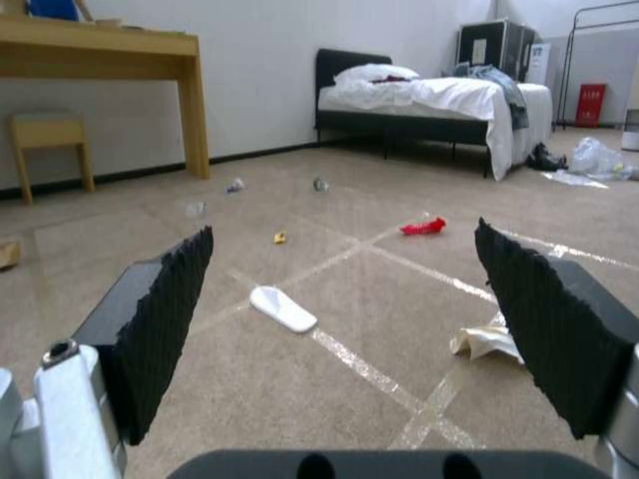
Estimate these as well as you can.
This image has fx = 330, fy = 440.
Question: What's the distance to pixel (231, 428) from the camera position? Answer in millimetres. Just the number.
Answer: 685

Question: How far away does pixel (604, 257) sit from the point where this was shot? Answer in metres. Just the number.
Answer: 1.361

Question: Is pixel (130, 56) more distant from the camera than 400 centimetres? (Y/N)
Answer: N

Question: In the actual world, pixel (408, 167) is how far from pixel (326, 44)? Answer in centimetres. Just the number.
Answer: 168.5

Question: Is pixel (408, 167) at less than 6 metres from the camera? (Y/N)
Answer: Y

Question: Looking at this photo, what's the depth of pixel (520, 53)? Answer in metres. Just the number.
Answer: 5.751

